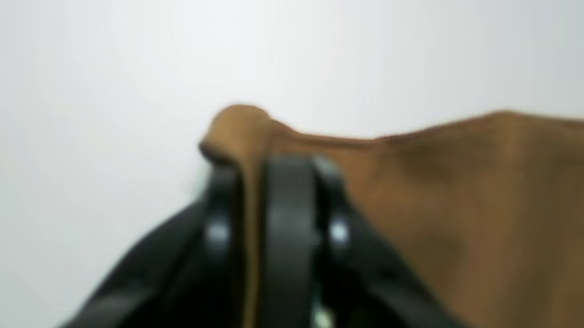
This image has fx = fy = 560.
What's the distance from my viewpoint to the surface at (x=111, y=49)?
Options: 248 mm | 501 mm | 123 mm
123 mm
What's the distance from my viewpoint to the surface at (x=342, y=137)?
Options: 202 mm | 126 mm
126 mm
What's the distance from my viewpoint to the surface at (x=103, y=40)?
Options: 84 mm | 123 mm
123 mm
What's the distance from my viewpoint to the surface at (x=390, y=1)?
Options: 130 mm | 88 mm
130 mm
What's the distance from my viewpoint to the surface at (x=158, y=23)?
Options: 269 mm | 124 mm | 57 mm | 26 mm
124 mm
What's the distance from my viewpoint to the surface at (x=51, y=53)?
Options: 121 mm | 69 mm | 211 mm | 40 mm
121 mm
